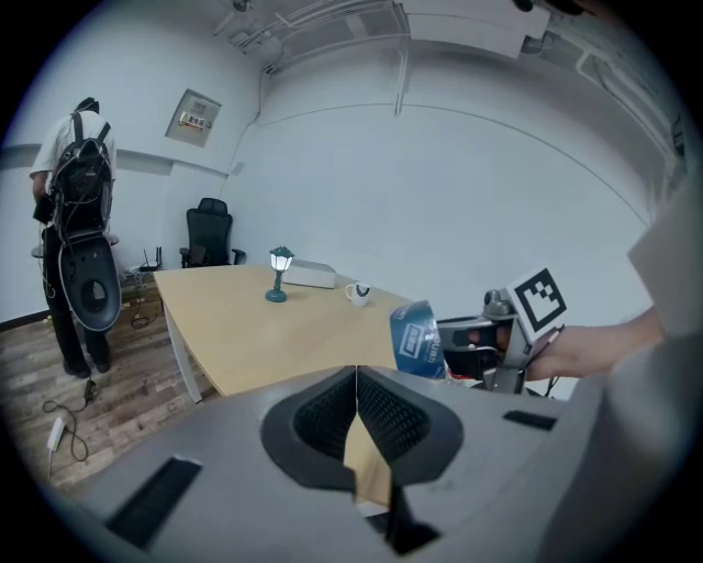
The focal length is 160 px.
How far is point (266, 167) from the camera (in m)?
1.365
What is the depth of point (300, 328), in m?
0.436
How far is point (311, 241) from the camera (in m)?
1.252
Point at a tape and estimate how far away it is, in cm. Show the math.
Position in the image: (415, 339)
Endpoints: (392, 347), (440, 337)
Apparent size = √((440 - 392)² + (347 - 337)²) = 49 px
Physical size ≈ 4.7 cm
Distance from the camera = focal length · physical size / apparent size = 160 · 4.7 / 49 = 15.3 cm
